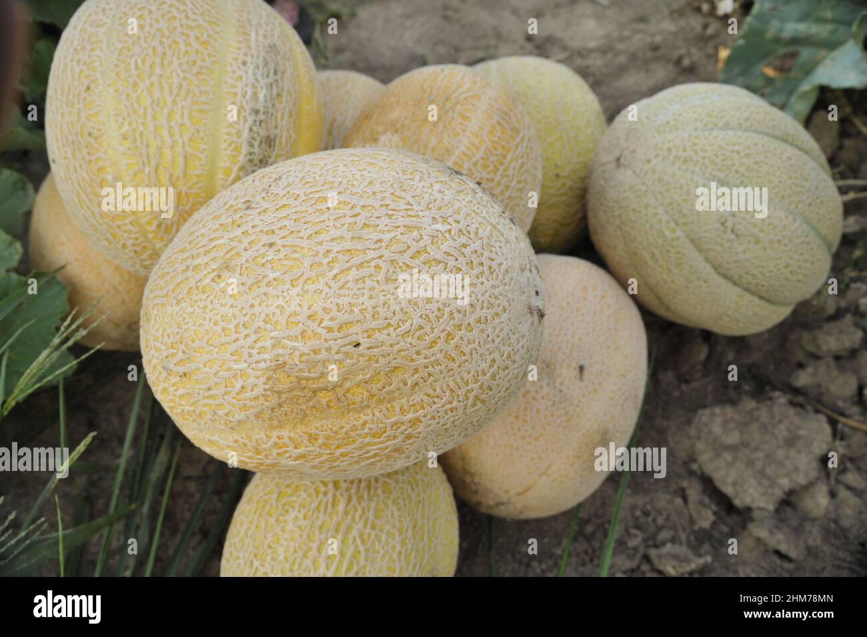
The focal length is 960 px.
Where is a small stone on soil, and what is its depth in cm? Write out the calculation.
Location: (760, 448)
Endpoints: (694, 448), (828, 448)
Span in pixels = 828 − 694 = 134 px
Physical span ≈ 8.8 cm
Depth = focal length × physical span / span in pixels = 960 × 8.8 / 134 = 63.0 cm
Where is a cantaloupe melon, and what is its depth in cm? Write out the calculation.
Location: (343, 315)
Endpoints: (145, 353), (537, 274)
Span in pixels = √((537 − 145)² + (353 − 274)²) = 400 px
Physical span ≈ 18.9 cm
Depth = focal length × physical span / span in pixels = 960 × 18.9 / 400 = 45.4 cm
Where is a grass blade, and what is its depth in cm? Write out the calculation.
Location: (623, 482)
Endpoints: (601, 575), (655, 350)
Span in pixels = √((655 − 601)² + (575 − 350)²) = 231 px
Physical span ≈ 13.8 cm
Depth = focal length × physical span / span in pixels = 960 × 13.8 / 231 = 57.4 cm
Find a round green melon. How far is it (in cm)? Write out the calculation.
Location: (713, 208)
Endpoints: (611, 125), (814, 291)
Span in pixels = √((814 − 611)² + (291 − 125)²) = 262 px
Physical span ≈ 16.6 cm
Depth = focal length × physical span / span in pixels = 960 × 16.6 / 262 = 60.8 cm
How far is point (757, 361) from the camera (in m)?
0.671
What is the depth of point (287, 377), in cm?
44.2
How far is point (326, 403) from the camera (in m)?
0.447
